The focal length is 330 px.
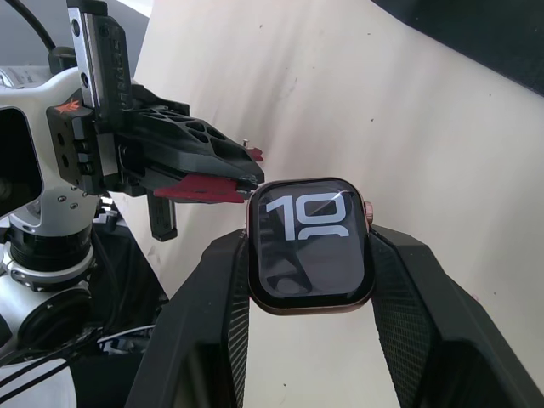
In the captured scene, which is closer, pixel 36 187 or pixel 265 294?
pixel 265 294

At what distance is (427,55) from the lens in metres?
0.178

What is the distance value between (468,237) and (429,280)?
95 millimetres

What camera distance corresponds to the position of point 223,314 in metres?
0.062

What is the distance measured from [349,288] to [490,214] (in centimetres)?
9.1

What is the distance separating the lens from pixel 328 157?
22.3cm

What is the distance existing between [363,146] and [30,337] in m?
0.321

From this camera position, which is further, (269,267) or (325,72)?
(325,72)

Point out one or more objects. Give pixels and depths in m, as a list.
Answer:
- watch (311, 244): 0.093 m

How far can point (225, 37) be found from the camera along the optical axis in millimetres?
381

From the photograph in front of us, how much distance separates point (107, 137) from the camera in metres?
0.146

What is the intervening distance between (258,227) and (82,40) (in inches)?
4.45

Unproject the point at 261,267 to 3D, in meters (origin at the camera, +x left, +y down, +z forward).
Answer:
(0.003, 0.018, 0.092)

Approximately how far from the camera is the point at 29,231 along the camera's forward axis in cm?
23.9

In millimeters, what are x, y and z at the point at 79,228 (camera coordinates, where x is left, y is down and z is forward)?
(145, 20, 251)

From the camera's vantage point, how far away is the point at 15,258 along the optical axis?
0.869ft

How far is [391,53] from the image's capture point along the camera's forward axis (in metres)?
0.197

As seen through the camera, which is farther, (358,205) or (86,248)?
(86,248)
